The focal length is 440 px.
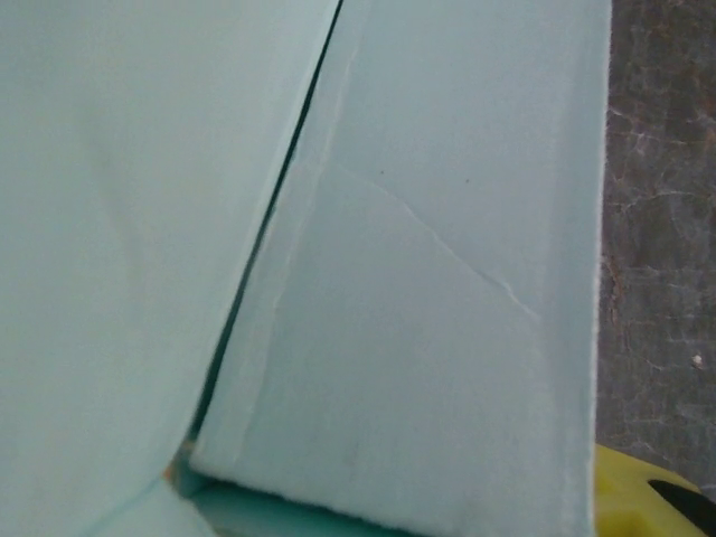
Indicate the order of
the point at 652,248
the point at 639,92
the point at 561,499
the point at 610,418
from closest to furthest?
the point at 561,499 → the point at 610,418 → the point at 652,248 → the point at 639,92

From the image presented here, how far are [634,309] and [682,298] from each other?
0.02m

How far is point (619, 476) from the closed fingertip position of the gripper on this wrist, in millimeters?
48

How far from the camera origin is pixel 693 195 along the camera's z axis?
18.7cm

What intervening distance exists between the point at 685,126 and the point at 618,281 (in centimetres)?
9.2

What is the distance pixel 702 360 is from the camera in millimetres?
162

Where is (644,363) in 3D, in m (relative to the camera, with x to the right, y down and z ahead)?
(0.106, 0.034, 0.158)

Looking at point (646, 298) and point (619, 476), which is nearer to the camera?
point (619, 476)

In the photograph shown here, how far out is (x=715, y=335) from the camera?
16.6cm

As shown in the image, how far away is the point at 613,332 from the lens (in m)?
0.16

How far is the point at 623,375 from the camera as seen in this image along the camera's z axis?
15.6 cm

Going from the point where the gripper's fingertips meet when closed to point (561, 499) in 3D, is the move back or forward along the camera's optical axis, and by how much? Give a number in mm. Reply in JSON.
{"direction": "back", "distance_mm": 33}

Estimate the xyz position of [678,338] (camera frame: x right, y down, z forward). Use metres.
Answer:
(0.122, 0.026, 0.163)

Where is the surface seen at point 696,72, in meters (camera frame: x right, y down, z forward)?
(0.167, -0.096, 0.212)

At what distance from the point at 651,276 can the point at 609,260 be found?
0.71 inches

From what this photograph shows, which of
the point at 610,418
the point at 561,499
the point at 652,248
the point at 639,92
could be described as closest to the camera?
the point at 561,499

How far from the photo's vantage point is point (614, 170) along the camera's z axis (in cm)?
18.6

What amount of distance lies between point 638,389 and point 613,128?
0.373ft

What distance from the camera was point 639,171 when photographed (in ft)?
0.62

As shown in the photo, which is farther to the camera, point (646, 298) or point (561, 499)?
point (646, 298)

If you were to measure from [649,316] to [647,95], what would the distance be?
4.29 inches

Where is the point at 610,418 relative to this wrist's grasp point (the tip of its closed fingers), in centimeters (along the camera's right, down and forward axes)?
(8.7, 1.7, 5.6)

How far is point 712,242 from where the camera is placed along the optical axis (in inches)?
7.10

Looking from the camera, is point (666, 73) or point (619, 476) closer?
point (619, 476)

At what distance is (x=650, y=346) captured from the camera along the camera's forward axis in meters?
0.16

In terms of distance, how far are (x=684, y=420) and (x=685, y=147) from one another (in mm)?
121
